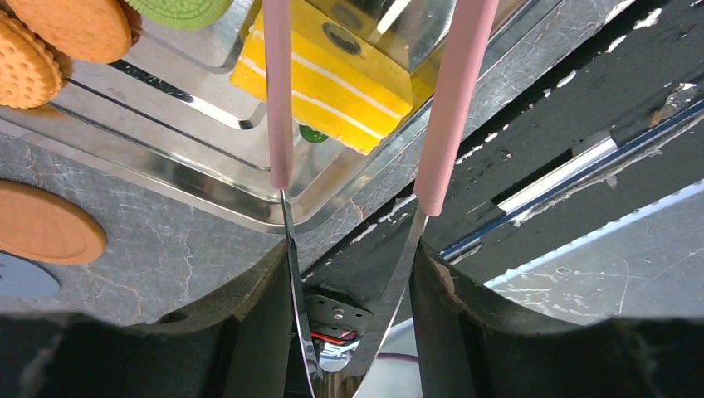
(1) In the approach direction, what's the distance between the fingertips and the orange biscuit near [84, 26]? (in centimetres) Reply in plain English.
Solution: 6.1 cm ahead.
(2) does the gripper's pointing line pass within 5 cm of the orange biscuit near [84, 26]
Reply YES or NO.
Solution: NO.
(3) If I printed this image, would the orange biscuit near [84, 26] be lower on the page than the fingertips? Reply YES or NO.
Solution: NO.
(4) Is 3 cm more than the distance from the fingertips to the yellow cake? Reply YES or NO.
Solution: NO.
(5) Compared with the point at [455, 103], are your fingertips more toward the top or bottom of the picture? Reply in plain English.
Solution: The fingertips are closer to the bottom edge than the point at [455, 103].
